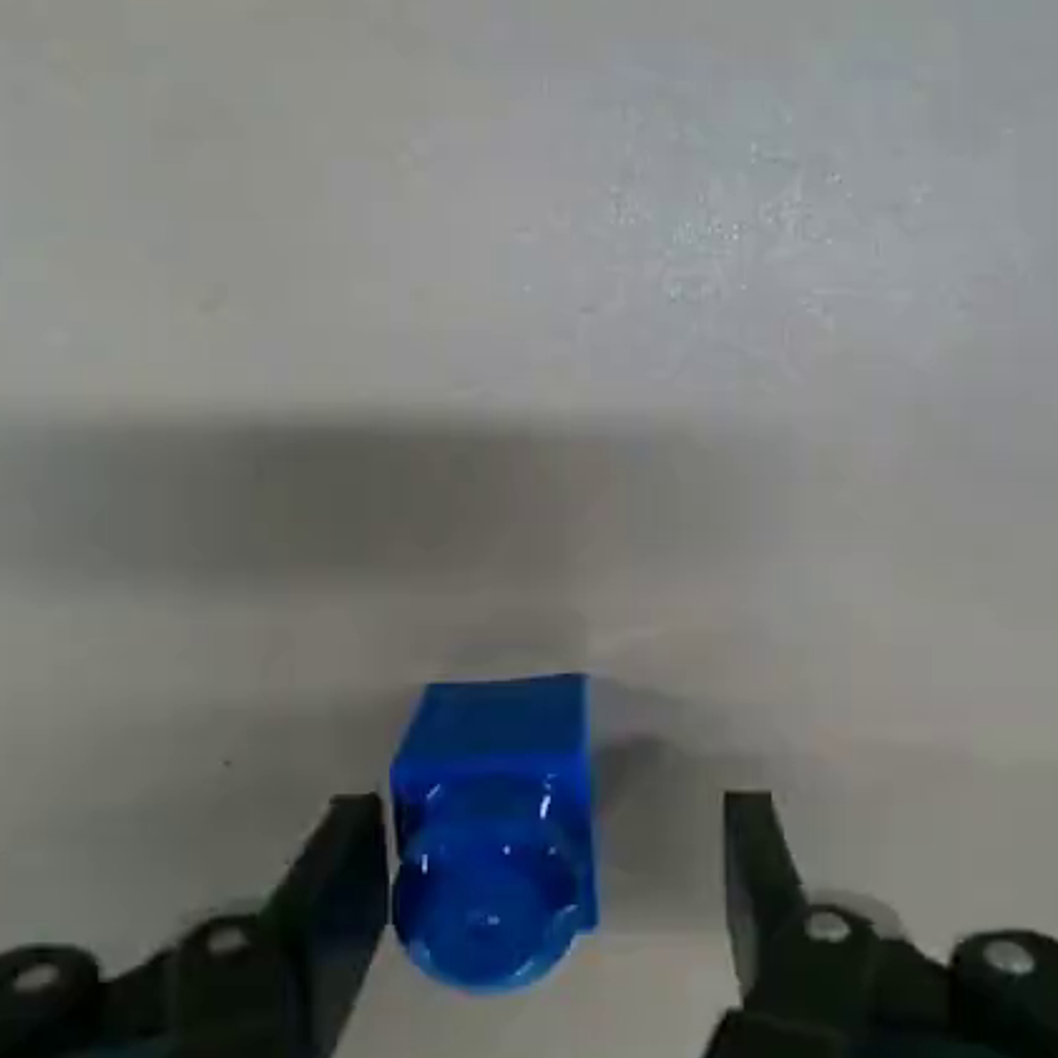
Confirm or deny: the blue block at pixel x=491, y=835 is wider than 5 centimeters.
No.
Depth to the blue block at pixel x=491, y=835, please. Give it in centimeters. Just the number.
13.2
